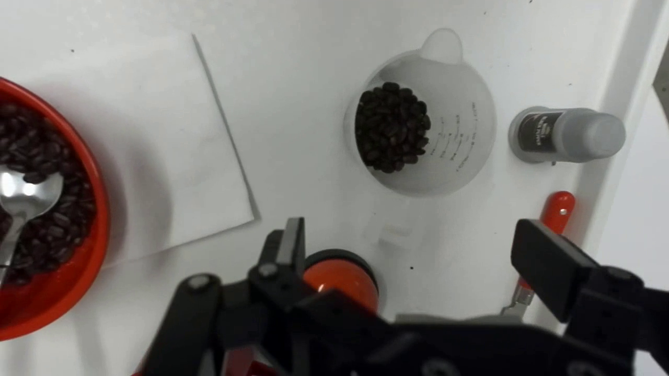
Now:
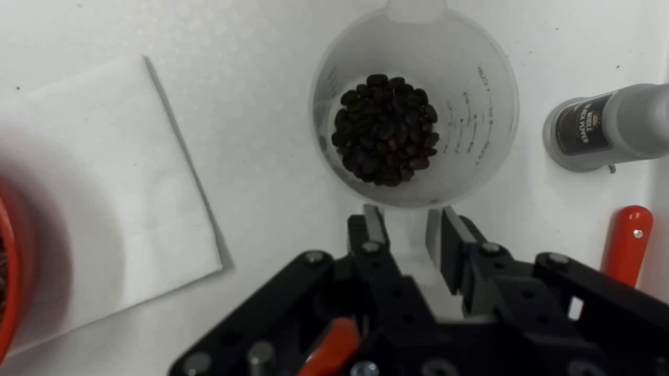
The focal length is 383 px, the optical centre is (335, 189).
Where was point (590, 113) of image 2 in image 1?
[545, 124]
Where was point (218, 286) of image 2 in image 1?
[247, 233]
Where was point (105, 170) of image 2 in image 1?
[157, 133]
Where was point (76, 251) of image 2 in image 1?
[130, 199]
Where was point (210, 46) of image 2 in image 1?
[251, 33]
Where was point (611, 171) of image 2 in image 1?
[552, 164]
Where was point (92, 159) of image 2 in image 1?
[145, 122]
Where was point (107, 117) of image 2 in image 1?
[159, 87]
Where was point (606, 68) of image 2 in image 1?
[562, 84]
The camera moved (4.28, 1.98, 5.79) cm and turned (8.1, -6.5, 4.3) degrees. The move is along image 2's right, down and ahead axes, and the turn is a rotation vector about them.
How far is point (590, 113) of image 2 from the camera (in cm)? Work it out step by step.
Same point in image 1: (545, 124)
Lens distortion: small
Without the rotation = (545, 124) rotated by (-8.1, 6.5, -4.3) degrees = (597, 158)
Shift in y = 158 - 113 = 45 px
Pixels from centre = 158 - 189 = -31 px
Depth = (focal length * move down - pixels from centre * move ahead) / shift = (383 * 1.98 - (-31) * 5.79) / 45 = (758.34 - (-179.49)) / 45 = 937.83 / 45 = 20.8 cm
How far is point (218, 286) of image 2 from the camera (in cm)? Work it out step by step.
Same point in image 1: (247, 233)
Lens distortion: small
Without the rotation = (247, 233) rotated by (-8.1, 6.5, -4.3) degrees = (296, 293)
Shift in x = 296 - 218 = 78 px
Pixels from centre = 296 - 335 = -39 px
Depth = (focal length * move right - pixels from centre * move ahead) / shift = (383 * 4.28 - (-39) * 5.79) / 78 = (1639.24 - (-225.81)) / 78 = 1865.05 / 78 = 23.9 cm
